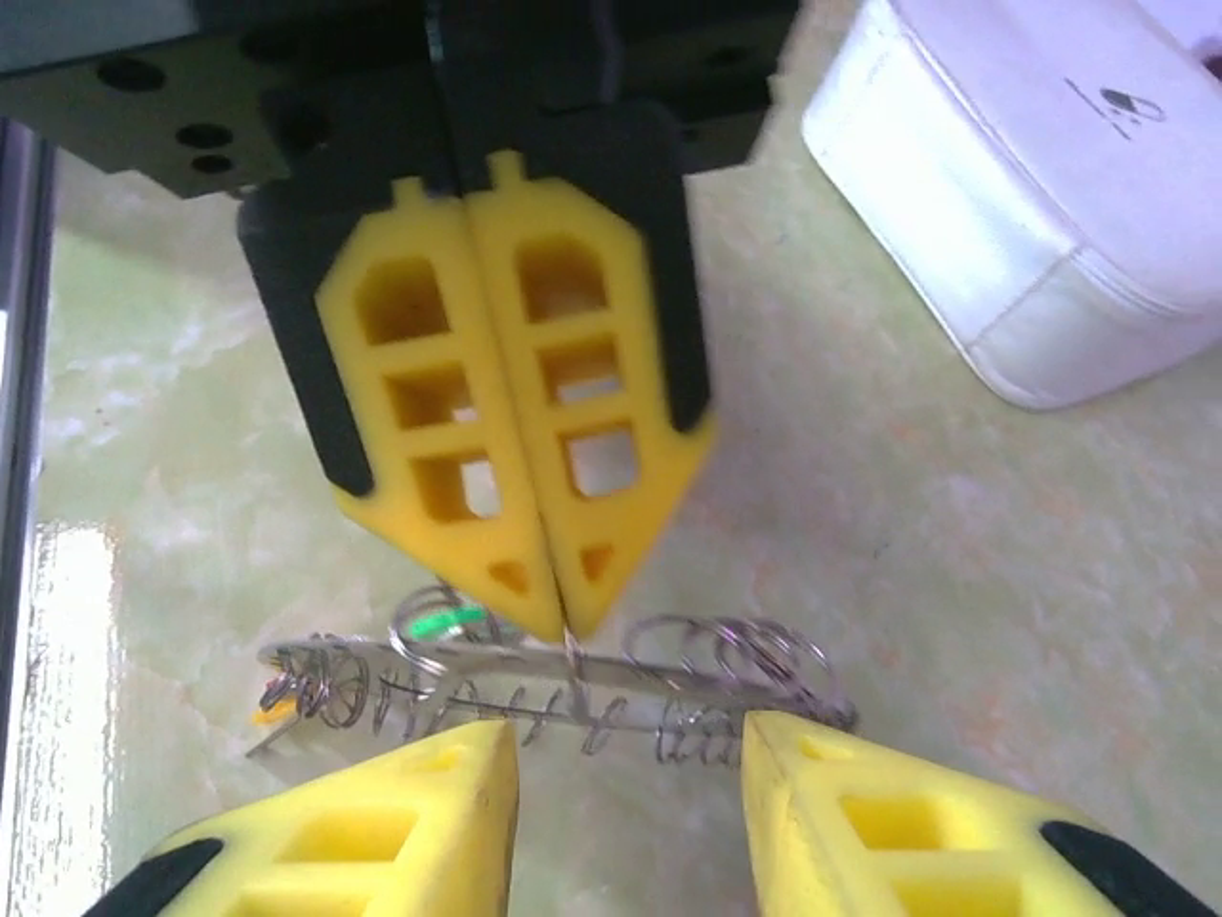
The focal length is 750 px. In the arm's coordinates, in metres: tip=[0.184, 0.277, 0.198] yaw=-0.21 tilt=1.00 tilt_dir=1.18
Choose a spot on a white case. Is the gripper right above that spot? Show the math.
White case: at (1024, 148)
Where the gripper would land: (483, 846)
Error right in the image ≈ 0.236 m
Error up in the image ≈ 0.307 m
Image right, in the arm's axes = (cos(yaw), sin(yaw)) = (cos(-0.21), sin(-0.21)) = (0.978, -0.208)
Image up, in the arm's axes = (-sin(yaw), cos(yaw)) = (0.208, 0.978)
Move = error right * image right + error up * image up = 0.236 * (0.978, -0.208) + 0.307 * (0.208, 0.978) = (0.295, 0.251) m
Target = tip + move = (0.184, 0.277) + (0.295, 0.251) = (0.479, 0.528) m
Length of the move = sqrt(0.295^2 + 0.251^2) = 0.387 m
Lined up (within 0.02 m)? 0.387 >= 0.02, so no
